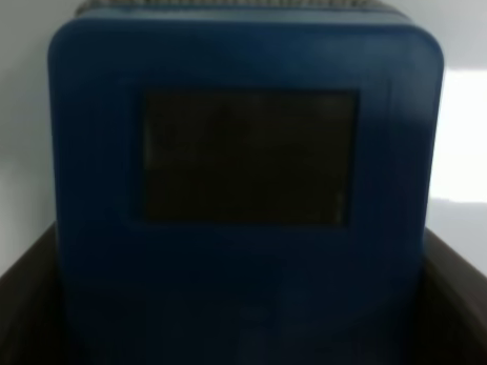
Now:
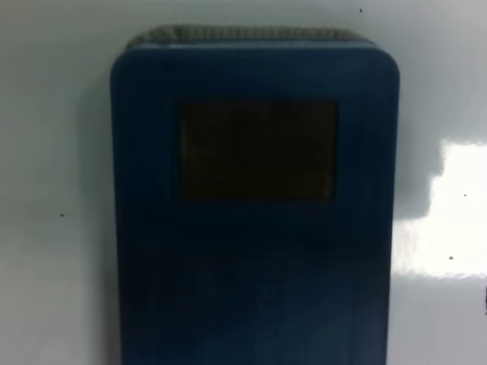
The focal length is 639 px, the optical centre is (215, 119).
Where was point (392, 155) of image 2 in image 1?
moved
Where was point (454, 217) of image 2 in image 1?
out of view
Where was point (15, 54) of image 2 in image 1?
[64, 0]
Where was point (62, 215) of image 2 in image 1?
hidden
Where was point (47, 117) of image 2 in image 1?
hidden
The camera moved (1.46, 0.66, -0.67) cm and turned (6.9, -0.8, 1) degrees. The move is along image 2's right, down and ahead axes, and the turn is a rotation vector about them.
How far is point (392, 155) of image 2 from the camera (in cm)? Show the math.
In image 1: it moved, so can't triangulate
Depth: about 11.8 cm
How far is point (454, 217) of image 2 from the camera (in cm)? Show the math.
In image 1: out of view, so can't triangulate
Depth: about 14.9 cm
